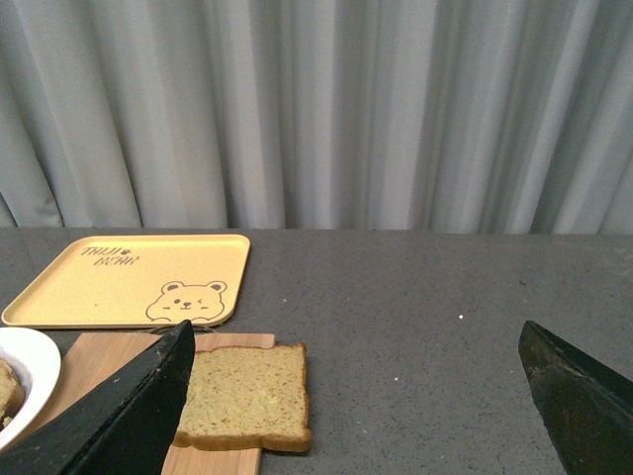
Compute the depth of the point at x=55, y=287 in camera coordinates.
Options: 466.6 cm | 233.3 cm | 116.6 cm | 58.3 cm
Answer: 58.3 cm
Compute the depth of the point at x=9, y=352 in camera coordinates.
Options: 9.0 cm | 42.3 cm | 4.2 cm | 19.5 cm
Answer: 42.3 cm
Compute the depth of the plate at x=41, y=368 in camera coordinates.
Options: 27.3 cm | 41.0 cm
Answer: 41.0 cm
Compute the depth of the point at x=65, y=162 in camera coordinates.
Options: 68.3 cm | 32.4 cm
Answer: 68.3 cm
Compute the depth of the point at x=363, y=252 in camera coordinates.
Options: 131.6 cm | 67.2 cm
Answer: 67.2 cm
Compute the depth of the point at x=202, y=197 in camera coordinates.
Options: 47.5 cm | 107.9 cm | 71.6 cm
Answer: 71.6 cm
